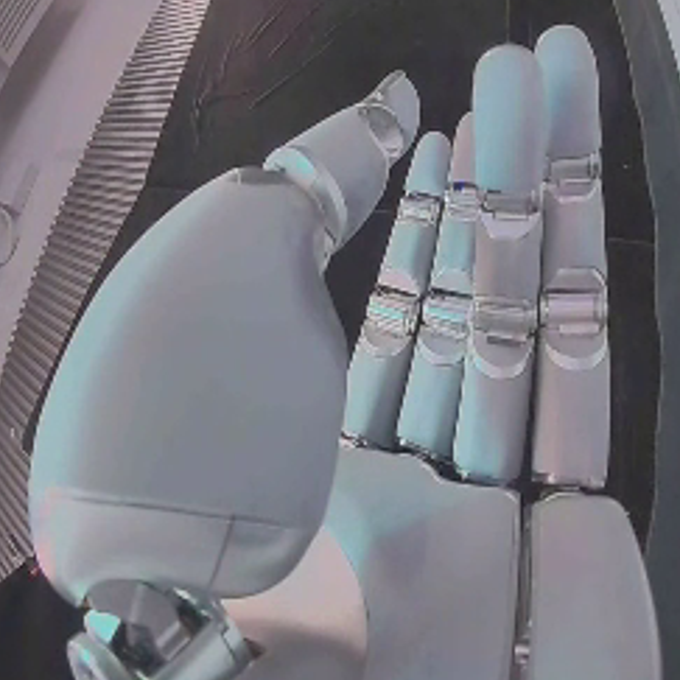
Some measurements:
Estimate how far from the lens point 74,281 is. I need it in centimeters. 102.8 cm
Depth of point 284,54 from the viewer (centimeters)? 97.7 cm
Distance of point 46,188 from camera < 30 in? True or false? false
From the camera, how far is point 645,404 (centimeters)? 57.5 cm
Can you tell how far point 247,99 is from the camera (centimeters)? 98.0 cm
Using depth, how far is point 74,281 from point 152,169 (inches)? 15.3 in
